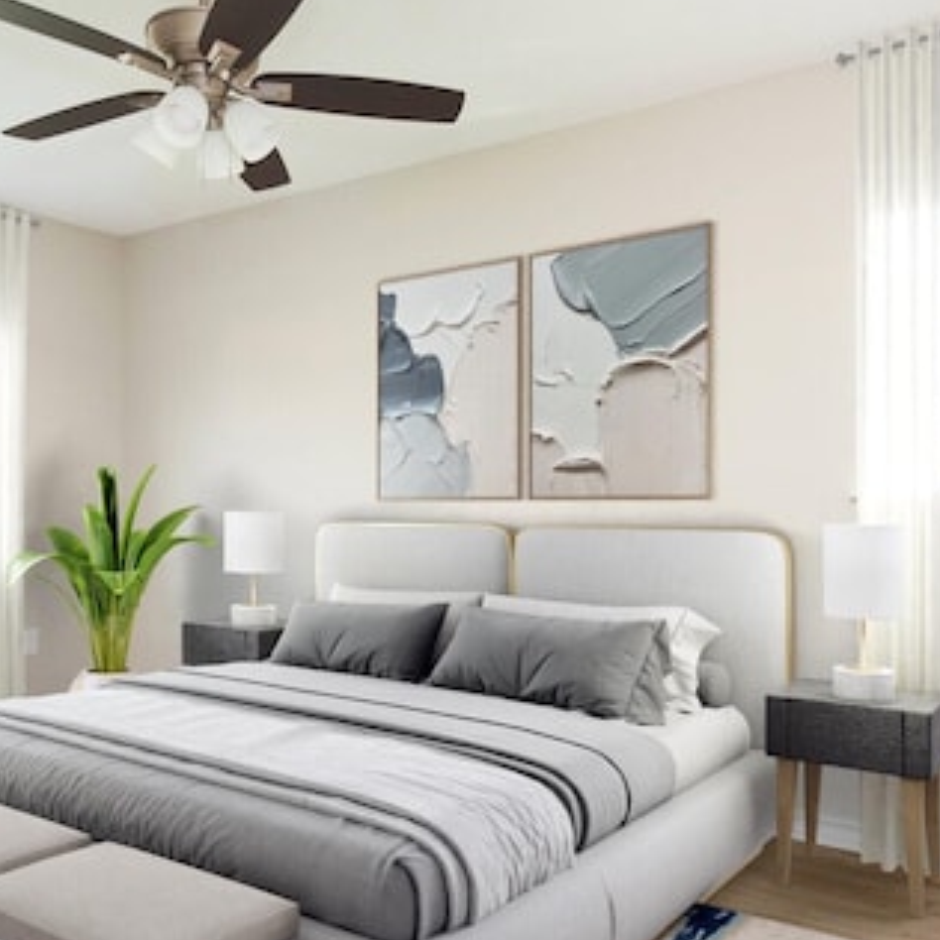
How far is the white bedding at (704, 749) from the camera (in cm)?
327.3
